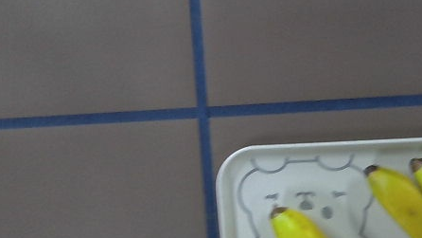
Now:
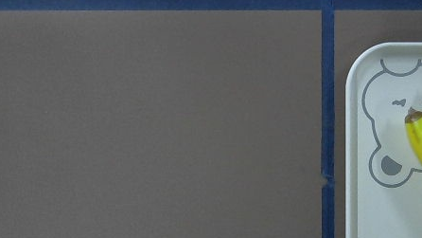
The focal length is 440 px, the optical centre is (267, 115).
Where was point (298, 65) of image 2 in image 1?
[181, 168]
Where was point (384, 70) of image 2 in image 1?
[256, 168]
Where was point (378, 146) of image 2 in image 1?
[256, 236]
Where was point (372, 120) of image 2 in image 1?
[249, 213]
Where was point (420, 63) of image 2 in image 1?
[287, 160]
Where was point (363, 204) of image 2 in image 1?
out of view
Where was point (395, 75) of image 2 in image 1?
[266, 172]
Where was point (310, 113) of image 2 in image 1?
[194, 209]
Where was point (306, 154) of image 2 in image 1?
out of view
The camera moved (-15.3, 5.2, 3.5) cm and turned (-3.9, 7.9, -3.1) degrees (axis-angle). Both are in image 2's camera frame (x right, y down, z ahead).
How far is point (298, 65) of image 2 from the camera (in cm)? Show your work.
In image 1: (181, 168)
Lens distortion: small
With the camera's turn undone = (181, 168) rotated by (3.9, -7.9, 3.1) degrees = (114, 133)
Shift in x = 114 - 298 = -184 px
Pixels from centre = 114 - 267 = -153 px
Depth = (focal length * move right - pixels from centre * move ahead) / shift = (440 * (-15.3) - (-153) * 3.5) / (-184) = (-6732 - (-535.5)) / (-184) = -6196.5 / (-184) = 33.7 cm
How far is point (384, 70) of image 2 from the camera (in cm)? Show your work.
In image 1: (256, 168)
Lens distortion: small
With the camera's turn undone = (256, 168) rotated by (3.9, -7.9, 3.1) degrees = (193, 136)
Shift in x = 193 - 384 = -191 px
Pixels from centre = 193 - 267 = -74 px
Depth = (focal length * move right - pixels from centre * move ahead) / shift = (440 * (-15.3) - (-74) * 3.5) / (-191) = (-6732 - (-259)) / (-191) = -6473 / (-191) = 33.9 cm
